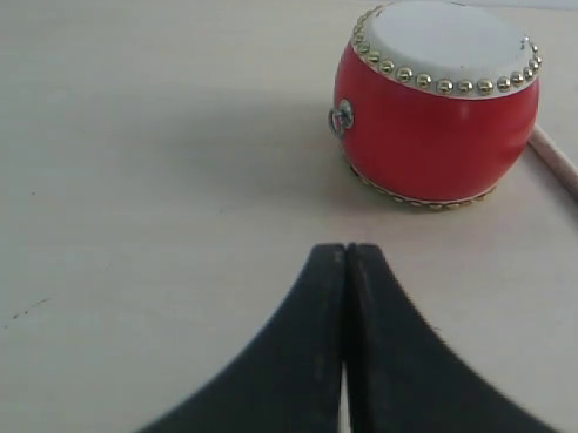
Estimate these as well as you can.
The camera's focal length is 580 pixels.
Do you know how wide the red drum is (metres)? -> 0.133m.
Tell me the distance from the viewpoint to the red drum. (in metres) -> 0.344m.
